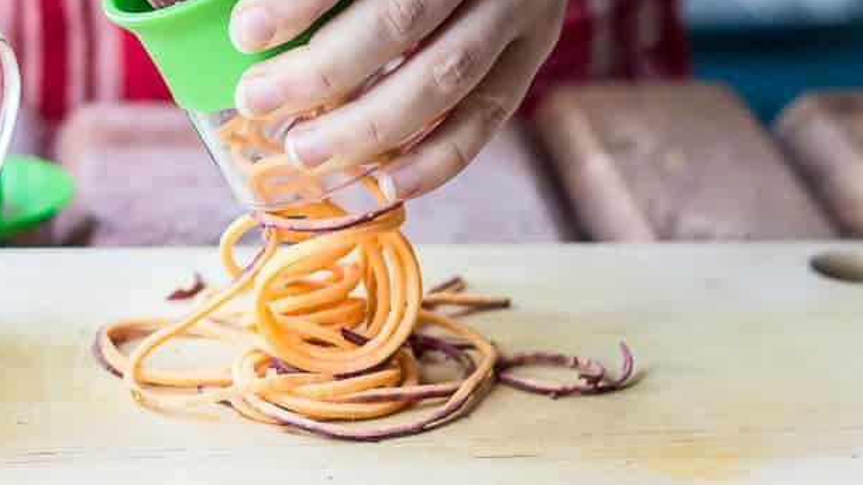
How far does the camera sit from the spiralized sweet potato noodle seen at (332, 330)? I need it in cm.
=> Approximately 82.8 centimetres
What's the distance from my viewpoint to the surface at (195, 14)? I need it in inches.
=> Approximately 29.4 inches
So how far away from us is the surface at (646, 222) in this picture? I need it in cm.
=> Approximately 93.7 centimetres
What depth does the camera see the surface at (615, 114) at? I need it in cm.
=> Approximately 102.9 centimetres
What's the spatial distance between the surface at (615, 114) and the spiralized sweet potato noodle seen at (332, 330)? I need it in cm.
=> Approximately 24.1 centimetres
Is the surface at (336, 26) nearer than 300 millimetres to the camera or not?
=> Nope
